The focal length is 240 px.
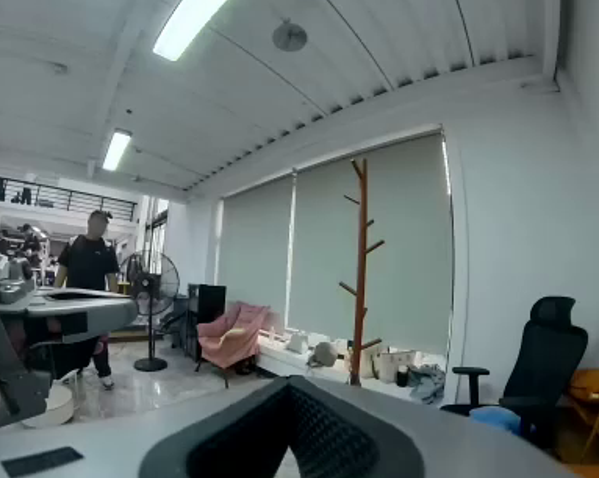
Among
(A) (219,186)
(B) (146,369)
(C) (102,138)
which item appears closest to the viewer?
(B) (146,369)

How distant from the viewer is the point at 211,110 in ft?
8.208

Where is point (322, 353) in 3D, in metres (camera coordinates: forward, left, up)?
(2.194, -0.245, -1.151)

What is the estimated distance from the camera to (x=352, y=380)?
88.2cm

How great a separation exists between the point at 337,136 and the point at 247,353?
9.080 ft

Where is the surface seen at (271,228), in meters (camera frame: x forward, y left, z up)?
(3.380, 0.403, 0.150)

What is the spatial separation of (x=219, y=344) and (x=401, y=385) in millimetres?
1897

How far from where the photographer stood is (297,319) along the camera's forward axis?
9.090 feet

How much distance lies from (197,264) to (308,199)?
2.603 meters

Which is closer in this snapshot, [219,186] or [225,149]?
[225,149]

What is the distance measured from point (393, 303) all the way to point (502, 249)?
1048mm

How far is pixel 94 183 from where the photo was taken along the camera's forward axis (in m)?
3.579

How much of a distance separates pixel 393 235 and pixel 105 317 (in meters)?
2.318

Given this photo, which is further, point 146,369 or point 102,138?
point 102,138

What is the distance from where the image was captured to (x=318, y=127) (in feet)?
8.784

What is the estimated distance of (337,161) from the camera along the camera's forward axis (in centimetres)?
282.0

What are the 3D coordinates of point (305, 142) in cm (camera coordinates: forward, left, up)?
(278.4, -7.9, 116.1)

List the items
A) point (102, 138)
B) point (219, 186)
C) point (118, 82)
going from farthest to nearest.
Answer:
1. point (219, 186)
2. point (102, 138)
3. point (118, 82)

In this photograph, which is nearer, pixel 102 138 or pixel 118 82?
pixel 118 82

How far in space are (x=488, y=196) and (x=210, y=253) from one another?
4.071 metres

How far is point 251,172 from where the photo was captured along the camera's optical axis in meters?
3.554

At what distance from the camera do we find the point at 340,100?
234.1 cm

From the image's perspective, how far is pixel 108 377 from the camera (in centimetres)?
183.8
